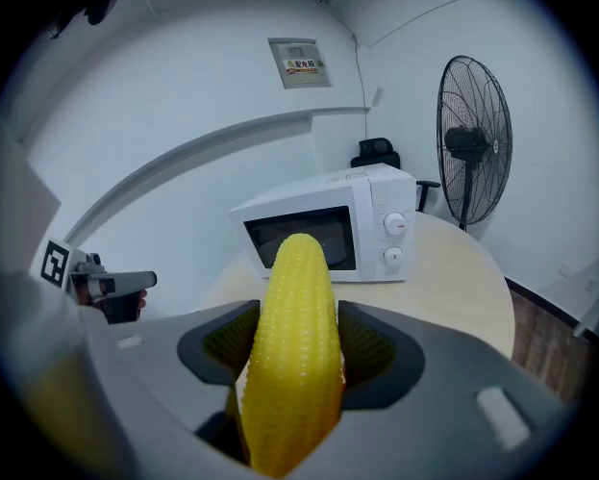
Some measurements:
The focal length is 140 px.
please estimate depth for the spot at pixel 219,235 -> about 117 cm
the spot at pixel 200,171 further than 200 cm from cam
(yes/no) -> no
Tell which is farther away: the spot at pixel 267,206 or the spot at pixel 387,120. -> the spot at pixel 387,120
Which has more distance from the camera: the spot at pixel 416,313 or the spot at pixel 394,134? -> the spot at pixel 394,134
